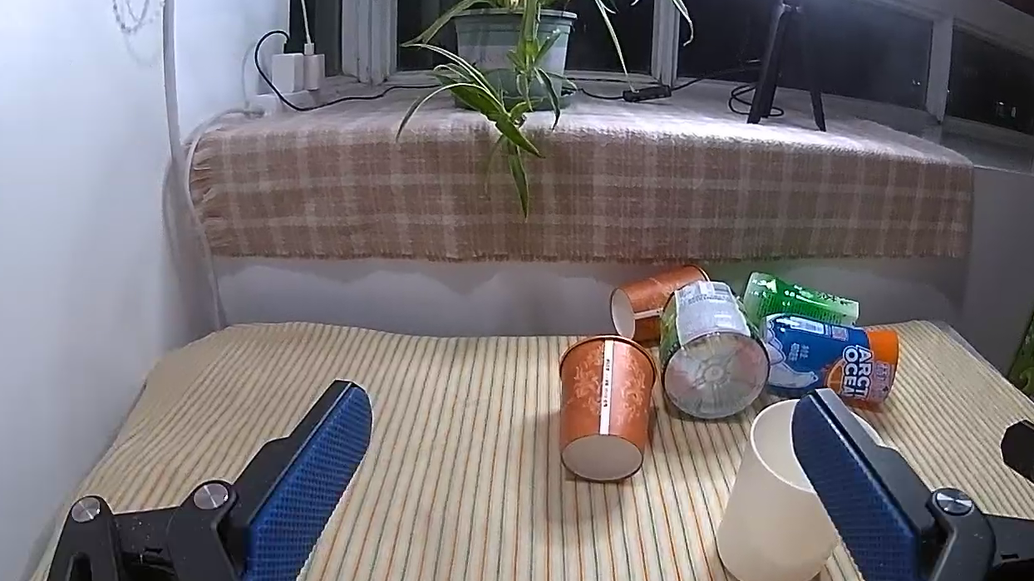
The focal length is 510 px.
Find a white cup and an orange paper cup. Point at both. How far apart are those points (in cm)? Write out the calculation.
White cup: pixel (775, 531), depth ≈ 20.5 cm
Orange paper cup: pixel (609, 373), depth ≈ 32.4 cm
Difference in the image plane ≈ 9.3 cm
Depth difference = 32.4 - 20.5 = 11.9 cm
Total distance = √(difference in the image plane² + depth difference²) = √(9.3² + 11.9²) = 15.1 cm
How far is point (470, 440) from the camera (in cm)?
34.0
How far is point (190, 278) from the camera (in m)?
0.454
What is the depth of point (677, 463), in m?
0.325
